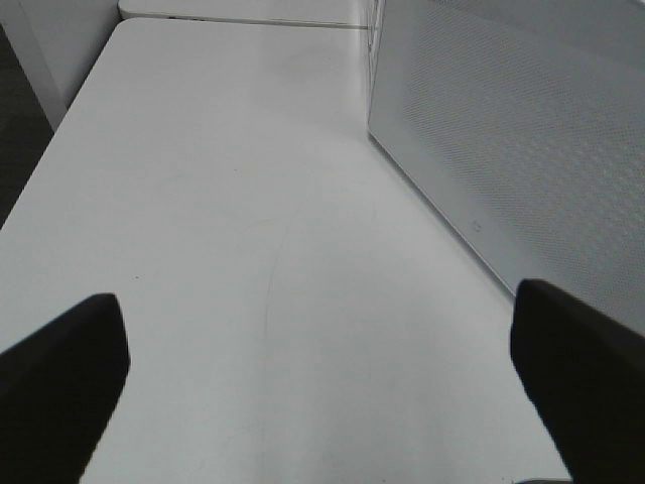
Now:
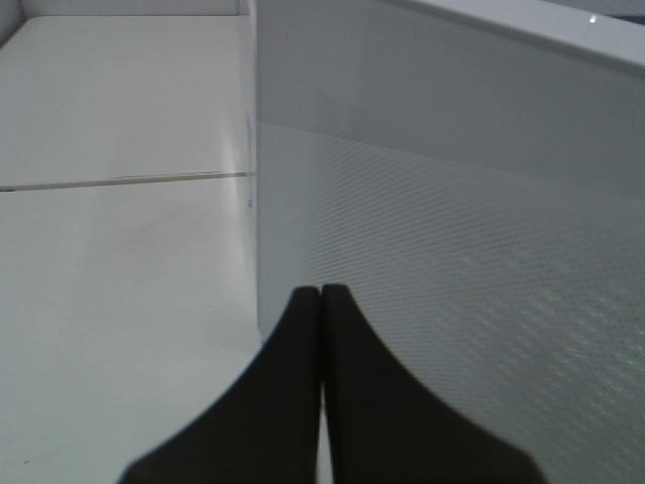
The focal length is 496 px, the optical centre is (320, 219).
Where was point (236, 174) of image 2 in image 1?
[360, 27]
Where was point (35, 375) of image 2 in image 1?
[233, 133]
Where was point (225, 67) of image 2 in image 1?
out of view
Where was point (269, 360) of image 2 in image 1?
on the gripper
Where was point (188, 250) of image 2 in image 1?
[323, 77]
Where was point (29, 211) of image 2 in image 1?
[217, 37]
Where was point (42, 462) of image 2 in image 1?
[241, 173]
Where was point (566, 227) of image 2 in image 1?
[532, 41]
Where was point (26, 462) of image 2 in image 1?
[233, 172]
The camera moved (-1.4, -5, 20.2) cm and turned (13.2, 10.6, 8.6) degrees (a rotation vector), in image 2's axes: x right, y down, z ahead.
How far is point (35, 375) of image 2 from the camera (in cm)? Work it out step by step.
Same point in image 1: (233, 133)
Lens distortion: small
Corrected for the turn = (233, 133) rotated by (-13.2, -10.6, -8.6) degrees = (132, 268)
Shift in y = 268 - 375 = -107 px
Pixels from centre = 268 - 219 = 49 px
Depth = (focal length * move down - pixels from centre * move ahead) / shift = (496 * (-5) - 49 * 20.2) / (-107) = (-2480 - 989.8) / (-107) = -3469.8 / (-107) = 32.4 cm
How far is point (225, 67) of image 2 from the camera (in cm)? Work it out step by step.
Same point in image 1: out of view, so can't triangulate
Depth ~ 80.4 cm
